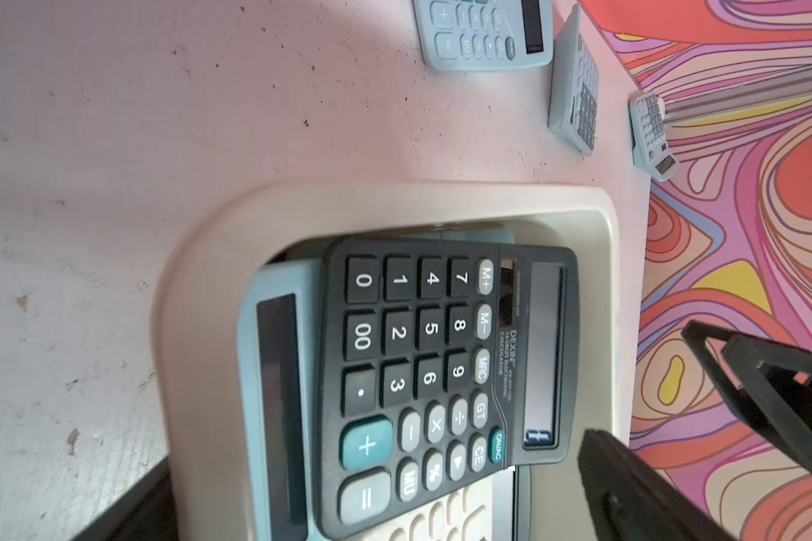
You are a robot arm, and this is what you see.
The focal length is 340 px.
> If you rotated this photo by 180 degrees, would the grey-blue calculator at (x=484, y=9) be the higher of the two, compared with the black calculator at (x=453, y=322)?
no
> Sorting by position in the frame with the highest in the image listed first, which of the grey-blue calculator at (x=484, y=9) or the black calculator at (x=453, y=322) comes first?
the grey-blue calculator
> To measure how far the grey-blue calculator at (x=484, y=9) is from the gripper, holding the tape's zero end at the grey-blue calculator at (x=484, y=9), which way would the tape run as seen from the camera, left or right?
left
